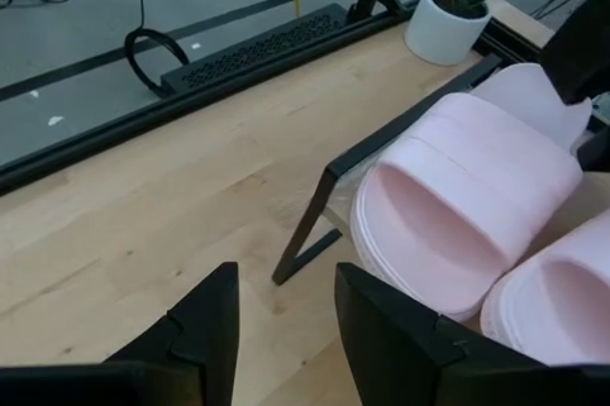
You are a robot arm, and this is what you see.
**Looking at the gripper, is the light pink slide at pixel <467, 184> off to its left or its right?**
right

